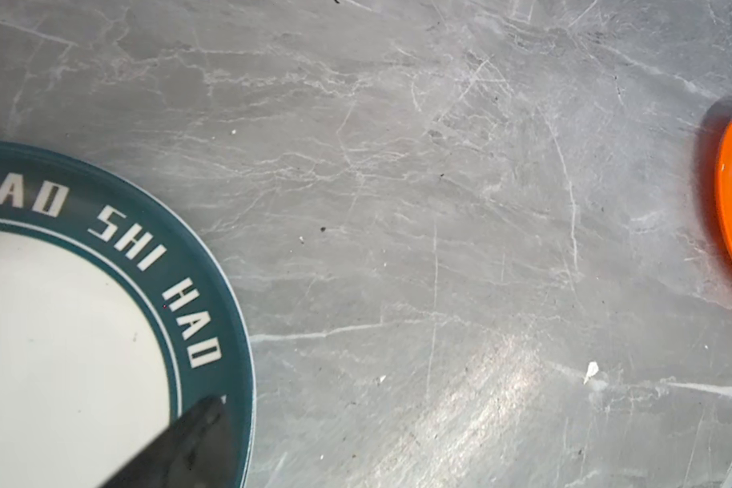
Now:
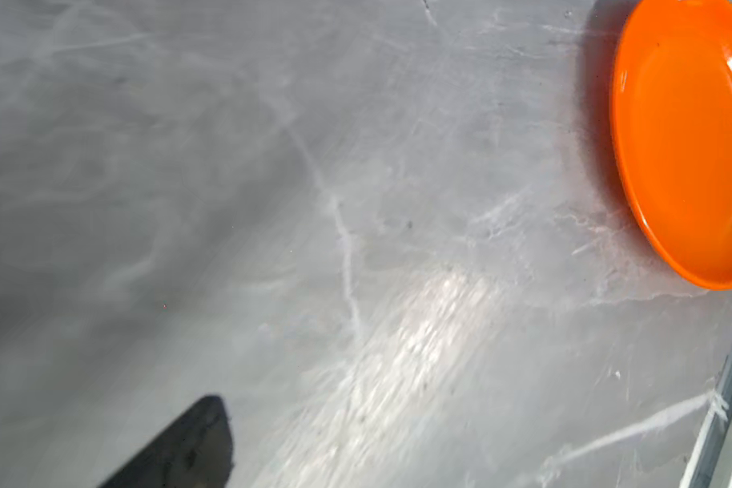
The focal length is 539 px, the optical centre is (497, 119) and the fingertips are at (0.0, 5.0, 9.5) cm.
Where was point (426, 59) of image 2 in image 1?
[617, 121]
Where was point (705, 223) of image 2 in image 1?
out of view
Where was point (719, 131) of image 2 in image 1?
out of view
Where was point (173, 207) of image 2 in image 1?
[509, 163]
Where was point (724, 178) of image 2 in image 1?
out of view
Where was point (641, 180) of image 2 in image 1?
out of view
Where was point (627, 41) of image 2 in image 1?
[727, 139]
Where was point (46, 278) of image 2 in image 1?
[464, 179]
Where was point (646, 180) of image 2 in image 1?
out of view
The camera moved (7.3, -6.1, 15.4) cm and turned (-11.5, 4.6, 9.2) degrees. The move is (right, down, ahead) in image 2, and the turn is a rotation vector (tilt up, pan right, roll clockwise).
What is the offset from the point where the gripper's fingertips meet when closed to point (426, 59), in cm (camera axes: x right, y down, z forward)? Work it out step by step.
Match in image 1: (617, 121)
Lens distortion: small
With the camera's turn undone = (617, 121) rotated by (11.5, -4.6, -9.2) degrees = (565, -4)
Disparity in x = 565 − 426 = 139 px
Pixels from centre = 565 − 497 = 68 px
Depth = (focal length × move right − pixels from centre × move ahead) / disparity = (539 × 7.3 − 68 × 15.4) / 139 = (3934.7 − 1047.2) / 139 = 2887.5 / 139 = 20.8 cm
Right of the camera ≈ -2.7 cm
Down from the camera ≈ -2.1 cm
From the fingertips = (right, down, depth) − fingertips = (-2.7, -2.1, 20.8) − (0.0, 5.0, 9.5) = (-2.7, -7.1, 11.3) cm
Is that point where the fingertips would close? no
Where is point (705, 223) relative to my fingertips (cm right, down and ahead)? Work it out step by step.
Match in image 1: out of view, so can't triangulate
Depth ≈ 28.5 cm
Right of the camera ≈ 11.1 cm
Down from the camera ≈ 5.2 cm
From the fingertips = (right, down, depth) − fingertips = (11.1, 5.2, 28.5) − (0.0, 5.0, 9.5) = (11.1, 0.2, 19.0) cm
Is that point where the fingertips would close? no
